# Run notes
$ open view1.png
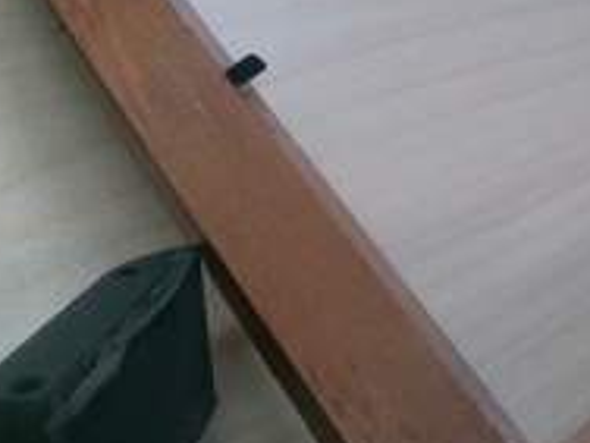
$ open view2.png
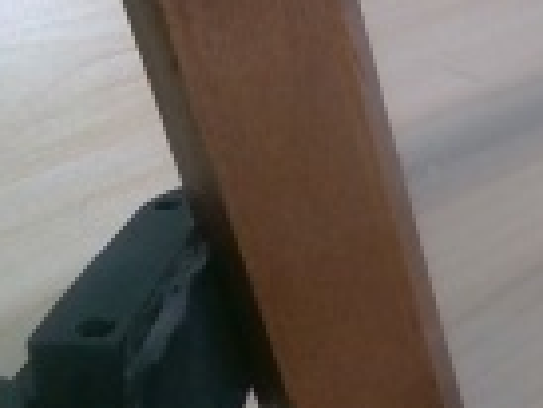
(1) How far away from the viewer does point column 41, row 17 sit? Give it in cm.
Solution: The range from the camera to point column 41, row 17 is 23.7 centimetres.
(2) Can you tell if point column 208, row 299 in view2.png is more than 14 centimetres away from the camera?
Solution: No.
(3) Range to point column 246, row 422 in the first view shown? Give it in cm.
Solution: As far as I can tell, point column 246, row 422 in the first view shown is 11.9 centimetres from the camera.
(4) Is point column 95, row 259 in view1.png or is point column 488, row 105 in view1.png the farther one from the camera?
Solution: Between point column 95, row 259 in view1.png and point column 488, row 105 in view1.png, the more distant from the lens is point column 488, row 105 in view1.png.
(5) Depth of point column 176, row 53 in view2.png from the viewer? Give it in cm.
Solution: Along the camera's viewing axis, point column 176, row 53 in view2.png is 7.4 centimetres out.
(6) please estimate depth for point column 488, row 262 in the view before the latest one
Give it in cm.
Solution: Point column 488, row 262 in the view before the latest one sits 14.9 centimetres from the camera.
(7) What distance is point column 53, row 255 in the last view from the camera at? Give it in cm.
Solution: Seen from the camera, point column 53, row 255 in the last view lies at a depth of 19.4 centimetres.
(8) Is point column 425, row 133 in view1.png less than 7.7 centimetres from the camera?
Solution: No.
